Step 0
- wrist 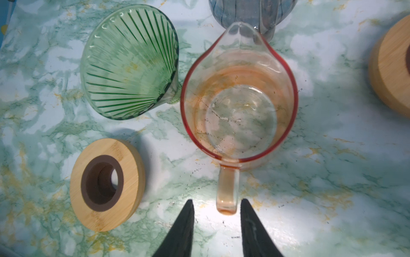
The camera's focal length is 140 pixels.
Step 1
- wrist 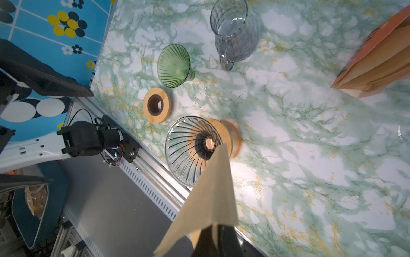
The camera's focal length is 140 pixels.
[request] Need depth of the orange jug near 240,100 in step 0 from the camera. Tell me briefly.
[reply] 17.9 cm from the camera.
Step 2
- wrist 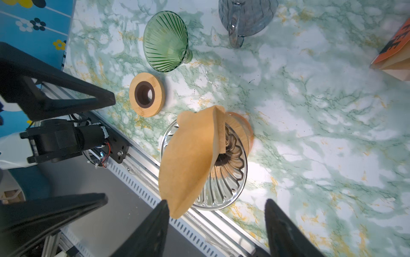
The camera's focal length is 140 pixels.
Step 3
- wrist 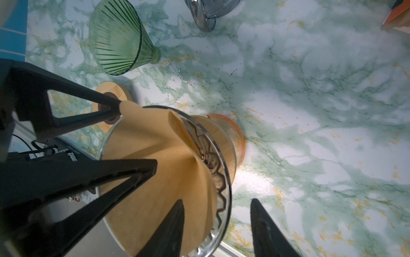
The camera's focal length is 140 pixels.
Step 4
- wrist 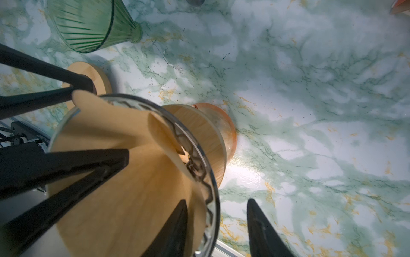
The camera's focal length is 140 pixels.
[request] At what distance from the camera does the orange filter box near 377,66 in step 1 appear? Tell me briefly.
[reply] About 22.0 cm from the camera.
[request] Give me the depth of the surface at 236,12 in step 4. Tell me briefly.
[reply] The camera is 19.7 cm from the surface at 236,12 in step 4.
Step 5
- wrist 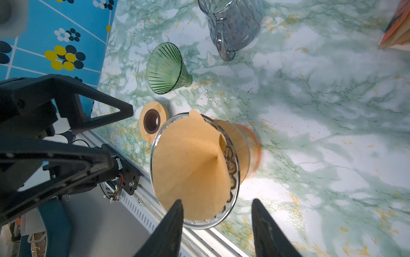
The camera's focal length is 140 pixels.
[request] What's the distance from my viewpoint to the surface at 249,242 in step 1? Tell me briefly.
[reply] Its depth is about 6.1 cm.
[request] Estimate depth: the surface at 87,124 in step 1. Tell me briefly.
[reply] Looks like 40.2 cm.
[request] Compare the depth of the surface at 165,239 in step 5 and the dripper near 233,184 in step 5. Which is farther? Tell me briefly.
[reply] My answer is the dripper near 233,184 in step 5.
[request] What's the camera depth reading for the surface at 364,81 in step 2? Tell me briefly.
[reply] It's about 24.0 cm away.
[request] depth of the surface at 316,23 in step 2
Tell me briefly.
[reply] Approximately 25.2 cm.
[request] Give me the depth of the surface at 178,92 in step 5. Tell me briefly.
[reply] Roughly 36.6 cm from the viewpoint.
